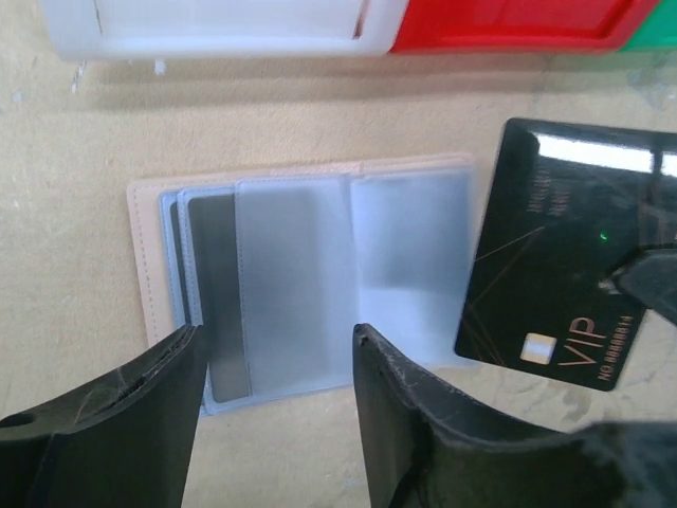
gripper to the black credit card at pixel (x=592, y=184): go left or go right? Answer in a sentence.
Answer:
With the gripper as reference, the black credit card at pixel (x=592, y=184) sits to the right.
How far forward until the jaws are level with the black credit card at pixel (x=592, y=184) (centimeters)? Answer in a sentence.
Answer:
For the fingertips to be even with the black credit card at pixel (x=592, y=184), the arm must advance 2.8 cm.
